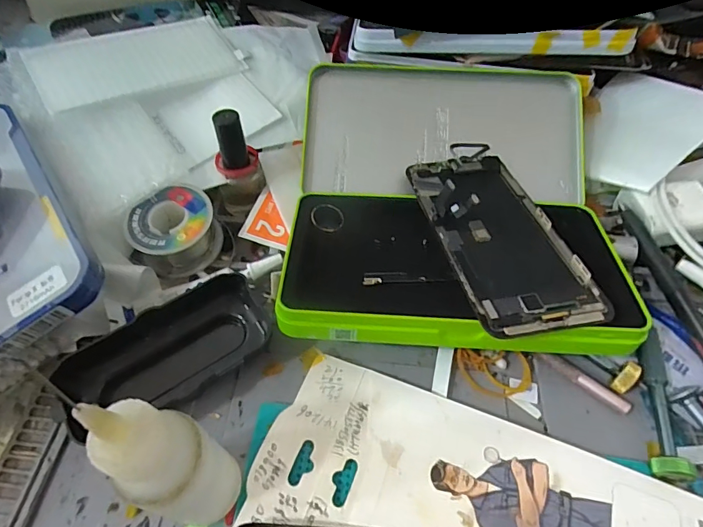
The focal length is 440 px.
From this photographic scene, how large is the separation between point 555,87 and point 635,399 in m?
0.215

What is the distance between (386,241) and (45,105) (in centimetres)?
25.0

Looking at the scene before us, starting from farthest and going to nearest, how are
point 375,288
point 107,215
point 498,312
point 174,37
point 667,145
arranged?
1. point 174,37
2. point 667,145
3. point 107,215
4. point 375,288
5. point 498,312

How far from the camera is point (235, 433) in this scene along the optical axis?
9.17 inches

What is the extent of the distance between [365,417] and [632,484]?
0.131 meters

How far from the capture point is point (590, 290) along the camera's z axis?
0.229 metres

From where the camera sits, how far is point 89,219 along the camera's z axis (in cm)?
26.6

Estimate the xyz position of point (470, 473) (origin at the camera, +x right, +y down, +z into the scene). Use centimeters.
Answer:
(5.8, 10.3, 21.7)

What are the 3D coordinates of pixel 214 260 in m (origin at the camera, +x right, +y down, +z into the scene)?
(-0.092, -0.002, 0.293)

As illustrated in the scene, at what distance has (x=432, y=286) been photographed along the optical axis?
244mm

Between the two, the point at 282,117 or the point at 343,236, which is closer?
the point at 343,236

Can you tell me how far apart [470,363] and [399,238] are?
0.085 meters

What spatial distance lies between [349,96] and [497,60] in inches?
4.38

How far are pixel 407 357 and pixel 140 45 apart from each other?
31.2 cm

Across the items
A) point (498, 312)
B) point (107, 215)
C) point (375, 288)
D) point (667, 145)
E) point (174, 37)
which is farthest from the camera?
point (174, 37)

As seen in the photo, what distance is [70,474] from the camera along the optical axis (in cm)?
21.7

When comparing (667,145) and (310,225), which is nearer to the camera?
(310,225)

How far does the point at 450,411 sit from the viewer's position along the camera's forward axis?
0.234 m

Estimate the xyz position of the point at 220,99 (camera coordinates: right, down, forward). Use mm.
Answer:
(-99, -123, 329)

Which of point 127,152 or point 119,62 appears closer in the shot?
point 127,152

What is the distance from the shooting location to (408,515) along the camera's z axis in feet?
0.670

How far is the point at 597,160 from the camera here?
32.1 cm

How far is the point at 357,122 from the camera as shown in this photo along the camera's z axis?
12.49 inches
